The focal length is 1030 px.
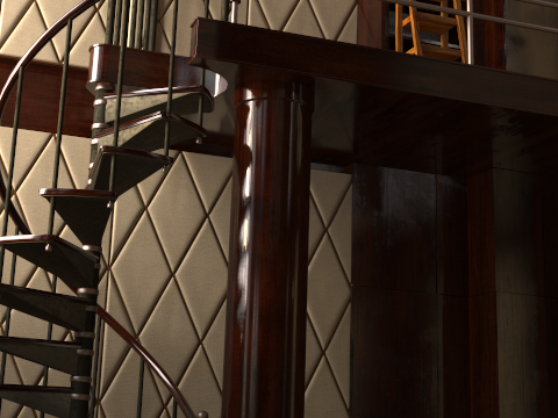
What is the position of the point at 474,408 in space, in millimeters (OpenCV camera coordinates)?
(932, 951, 5091)

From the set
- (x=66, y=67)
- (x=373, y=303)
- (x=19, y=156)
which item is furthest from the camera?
(x=373, y=303)

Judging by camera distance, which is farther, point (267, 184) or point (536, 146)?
point (536, 146)

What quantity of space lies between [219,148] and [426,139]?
3.23 ft

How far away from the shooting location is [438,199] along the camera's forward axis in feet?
17.3

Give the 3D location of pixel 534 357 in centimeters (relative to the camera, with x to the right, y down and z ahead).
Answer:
(120, 70, 503)

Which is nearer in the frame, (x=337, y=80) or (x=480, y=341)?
(x=337, y=80)

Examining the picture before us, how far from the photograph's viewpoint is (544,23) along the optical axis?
5.21m

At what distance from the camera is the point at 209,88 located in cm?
426

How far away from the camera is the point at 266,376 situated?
3777 mm

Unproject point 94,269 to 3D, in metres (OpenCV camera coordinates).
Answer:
(-0.72, 0.24, 3.98)

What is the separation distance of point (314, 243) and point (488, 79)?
1.21 m

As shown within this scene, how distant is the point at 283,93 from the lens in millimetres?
4014

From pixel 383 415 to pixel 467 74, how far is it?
1.69 meters

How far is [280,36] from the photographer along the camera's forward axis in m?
3.95

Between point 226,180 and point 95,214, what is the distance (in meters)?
1.21

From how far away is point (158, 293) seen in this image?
4.66 meters

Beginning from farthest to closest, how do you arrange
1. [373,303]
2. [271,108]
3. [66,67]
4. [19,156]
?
1. [373,303]
2. [19,156]
3. [271,108]
4. [66,67]

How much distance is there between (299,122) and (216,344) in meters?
1.23

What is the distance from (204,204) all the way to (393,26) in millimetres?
1475

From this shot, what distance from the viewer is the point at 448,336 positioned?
5157 mm

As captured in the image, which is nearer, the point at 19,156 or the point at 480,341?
the point at 19,156

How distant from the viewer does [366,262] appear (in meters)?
5.07
